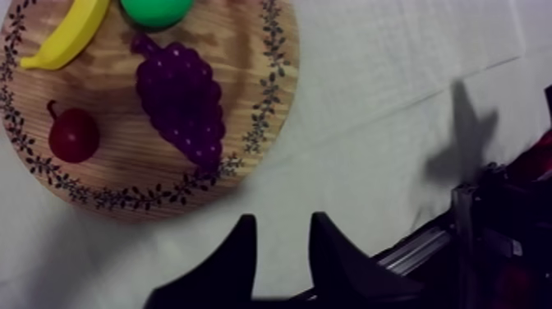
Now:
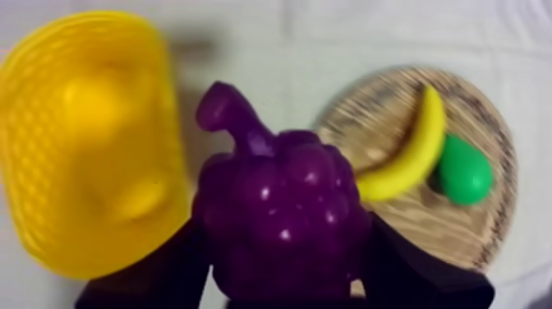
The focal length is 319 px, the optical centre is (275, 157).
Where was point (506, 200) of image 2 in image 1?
[275, 11]
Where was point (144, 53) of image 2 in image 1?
out of view
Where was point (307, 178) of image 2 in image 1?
moved
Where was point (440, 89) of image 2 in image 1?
out of view
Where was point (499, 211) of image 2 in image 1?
[269, 27]
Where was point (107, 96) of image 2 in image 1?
out of view
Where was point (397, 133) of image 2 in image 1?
out of view
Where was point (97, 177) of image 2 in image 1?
out of view
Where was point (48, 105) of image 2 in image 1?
out of view
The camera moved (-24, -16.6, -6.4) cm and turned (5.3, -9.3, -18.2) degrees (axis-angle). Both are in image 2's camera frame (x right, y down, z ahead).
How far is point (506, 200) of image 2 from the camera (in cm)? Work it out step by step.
Same point in image 1: (275, 11)
Lens distortion: too large to triangulate
Estimated depth ≈ 36.1 cm
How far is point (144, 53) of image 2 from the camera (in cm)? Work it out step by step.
Same point in image 1: out of view, so can't triangulate
Estimated depth ≈ 31.0 cm
